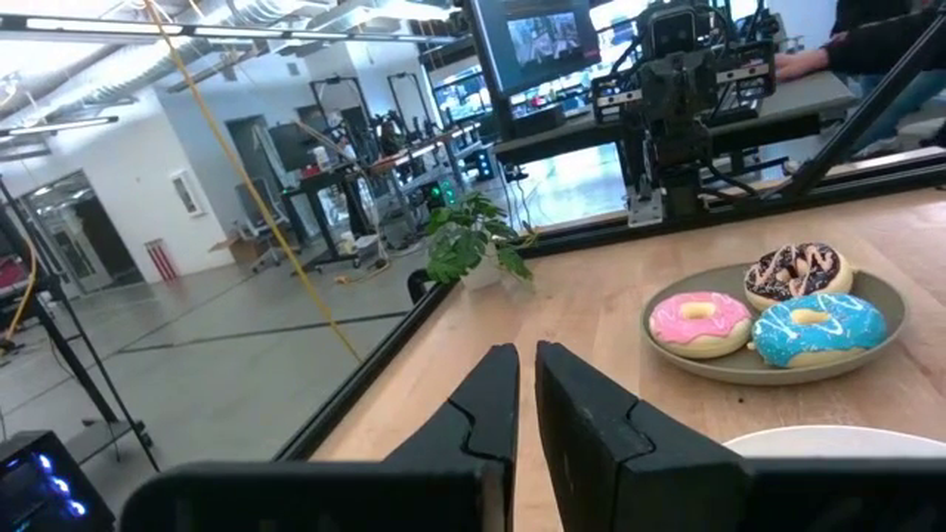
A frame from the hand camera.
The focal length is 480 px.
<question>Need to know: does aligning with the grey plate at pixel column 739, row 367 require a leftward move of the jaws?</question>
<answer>no</answer>
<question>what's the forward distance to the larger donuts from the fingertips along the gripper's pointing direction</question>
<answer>approx. 22.7 cm</answer>
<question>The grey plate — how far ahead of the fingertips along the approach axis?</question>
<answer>approx. 24.2 cm</answer>
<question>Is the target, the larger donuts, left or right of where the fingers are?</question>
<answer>right</answer>
